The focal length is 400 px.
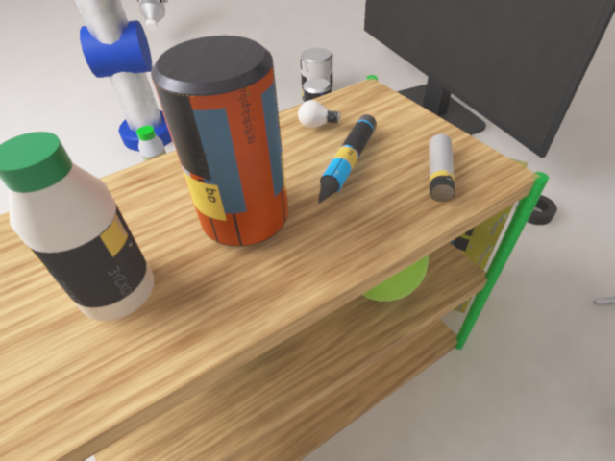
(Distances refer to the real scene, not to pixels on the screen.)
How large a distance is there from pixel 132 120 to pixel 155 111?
4.9 cm

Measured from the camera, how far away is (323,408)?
469 millimetres

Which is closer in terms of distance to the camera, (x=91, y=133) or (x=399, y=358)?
(x=399, y=358)

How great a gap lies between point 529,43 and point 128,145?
2.505ft

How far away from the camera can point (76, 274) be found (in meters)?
0.215

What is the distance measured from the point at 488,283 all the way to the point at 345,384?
204 mm

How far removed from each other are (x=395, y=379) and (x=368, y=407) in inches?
1.85

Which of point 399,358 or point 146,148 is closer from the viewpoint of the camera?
point 399,358

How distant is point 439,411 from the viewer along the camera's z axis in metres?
0.477

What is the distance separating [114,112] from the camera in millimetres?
978

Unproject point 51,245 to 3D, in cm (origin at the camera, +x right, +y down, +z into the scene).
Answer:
(-12.5, 0.7, 19.8)

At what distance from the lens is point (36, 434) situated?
20.5cm

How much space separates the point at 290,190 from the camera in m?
0.325

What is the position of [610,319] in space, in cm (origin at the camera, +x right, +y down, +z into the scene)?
(41.2, 12.1, 55.0)

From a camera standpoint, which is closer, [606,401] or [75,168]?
[75,168]

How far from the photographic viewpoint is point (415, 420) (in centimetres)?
47.2

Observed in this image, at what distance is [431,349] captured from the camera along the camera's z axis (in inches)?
20.22
